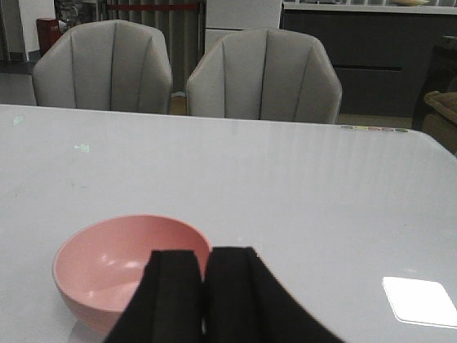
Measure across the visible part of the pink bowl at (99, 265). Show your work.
True size ~ 13.0 cm
Opposite edges: (63, 299), (187, 224)
Apparent size = sqrt((187 - 63)**2 + (299 - 224)**2) = 145 px
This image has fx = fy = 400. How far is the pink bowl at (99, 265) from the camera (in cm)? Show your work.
Distance from the camera = focal length * true size / apparent size = 400 * 13.0 / 145 = 35.9 cm
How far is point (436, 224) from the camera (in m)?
0.514
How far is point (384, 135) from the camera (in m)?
0.818
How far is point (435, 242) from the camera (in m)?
0.479
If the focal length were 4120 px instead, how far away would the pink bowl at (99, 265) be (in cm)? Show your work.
Distance from the camera = focal length * true size / apparent size = 4120 * 13.0 / 145 = 369.4 cm
